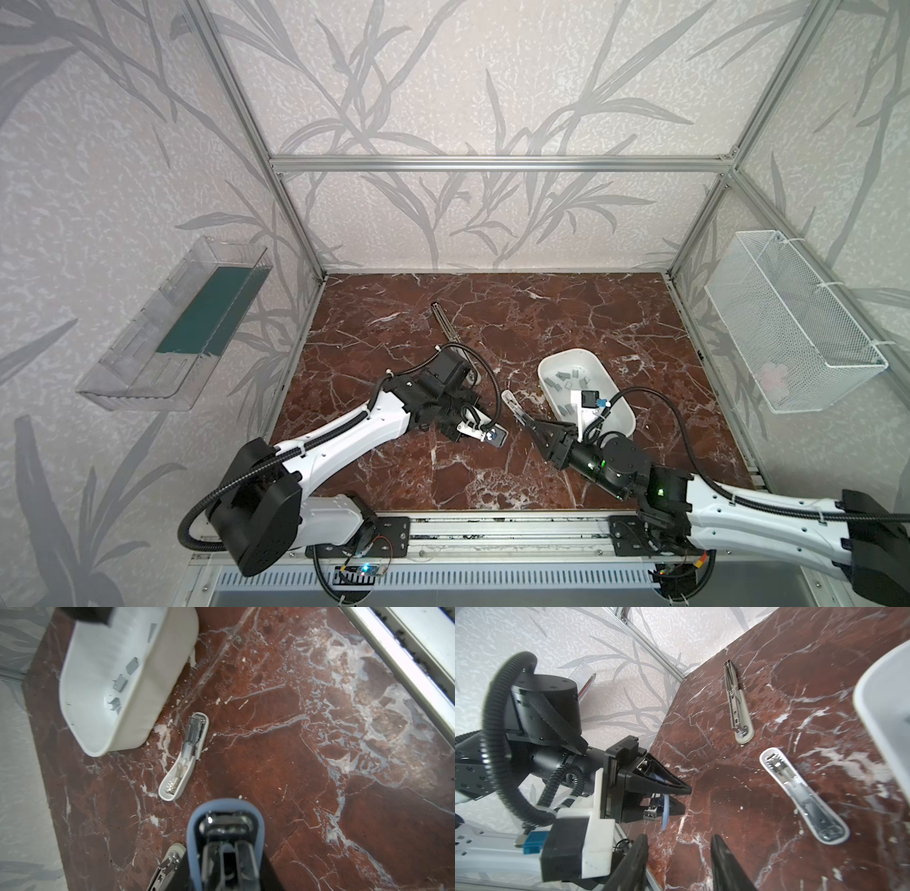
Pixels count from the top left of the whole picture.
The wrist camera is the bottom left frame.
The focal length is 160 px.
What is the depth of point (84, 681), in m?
0.272
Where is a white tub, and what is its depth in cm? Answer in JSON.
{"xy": [157, 680], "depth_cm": 20.0}
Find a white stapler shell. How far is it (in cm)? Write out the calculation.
Location: (180, 758)
Endpoints: (166, 800), (204, 714)
Apparent span = sqrt((204 - 166)^2 + (800 - 714)^2) = 94 px
Real span: about 11.3 cm
Depth = focal length * real span / apparent span = 160 * 11.3 / 94 = 19.2 cm
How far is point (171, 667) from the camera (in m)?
0.206
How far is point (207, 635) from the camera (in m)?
0.214
